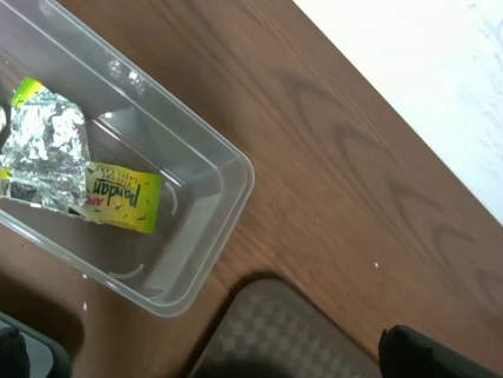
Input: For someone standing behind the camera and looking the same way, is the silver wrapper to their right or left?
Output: Left.
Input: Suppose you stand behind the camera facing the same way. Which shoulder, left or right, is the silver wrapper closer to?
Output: Left.
